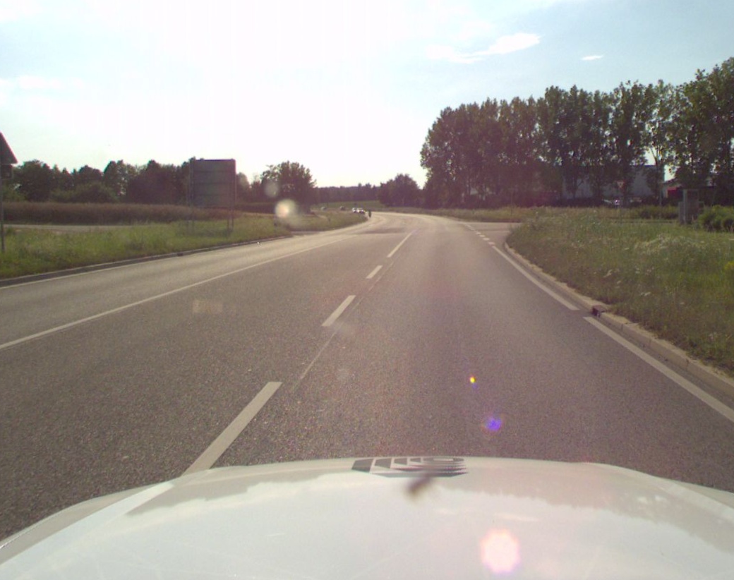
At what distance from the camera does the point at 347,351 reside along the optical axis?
740 centimetres

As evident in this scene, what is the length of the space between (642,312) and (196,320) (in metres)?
5.85

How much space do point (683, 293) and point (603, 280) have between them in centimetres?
214

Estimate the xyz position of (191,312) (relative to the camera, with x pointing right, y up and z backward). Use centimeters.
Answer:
(-260, -29, -1050)

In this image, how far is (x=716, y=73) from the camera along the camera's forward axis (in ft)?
236

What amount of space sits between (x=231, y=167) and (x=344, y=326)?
29.6m

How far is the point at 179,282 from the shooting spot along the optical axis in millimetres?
14884

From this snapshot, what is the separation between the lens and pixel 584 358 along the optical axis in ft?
22.6

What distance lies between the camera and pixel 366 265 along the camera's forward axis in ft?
59.8

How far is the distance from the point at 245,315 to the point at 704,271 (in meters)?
7.16

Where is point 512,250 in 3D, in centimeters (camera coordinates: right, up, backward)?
(461, 124, -2149)

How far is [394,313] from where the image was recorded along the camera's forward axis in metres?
9.99

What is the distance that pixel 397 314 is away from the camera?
393 inches

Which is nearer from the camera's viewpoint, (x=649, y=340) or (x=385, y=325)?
(x=649, y=340)

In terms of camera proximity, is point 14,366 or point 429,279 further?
point 429,279

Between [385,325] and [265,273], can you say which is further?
[265,273]

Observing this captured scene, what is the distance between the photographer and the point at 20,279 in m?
15.2

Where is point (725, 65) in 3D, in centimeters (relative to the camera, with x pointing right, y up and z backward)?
(4005, 2462, -7190)

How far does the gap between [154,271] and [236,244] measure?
12299 mm

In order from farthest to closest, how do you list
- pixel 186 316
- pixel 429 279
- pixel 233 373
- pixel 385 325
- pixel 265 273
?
1. pixel 265 273
2. pixel 429 279
3. pixel 186 316
4. pixel 385 325
5. pixel 233 373

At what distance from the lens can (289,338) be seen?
828 cm

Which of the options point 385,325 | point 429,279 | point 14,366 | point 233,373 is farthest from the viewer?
point 429,279

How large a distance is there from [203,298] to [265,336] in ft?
13.3
